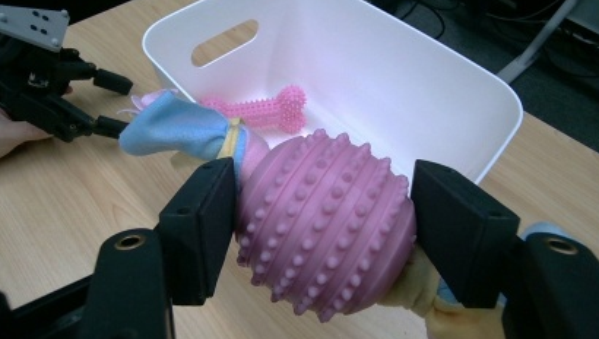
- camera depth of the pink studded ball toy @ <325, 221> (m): 0.085
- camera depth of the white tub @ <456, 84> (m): 0.263
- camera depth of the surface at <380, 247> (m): 0.085
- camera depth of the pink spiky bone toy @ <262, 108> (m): 0.346
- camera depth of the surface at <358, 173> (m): 0.091
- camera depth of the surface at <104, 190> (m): 0.334
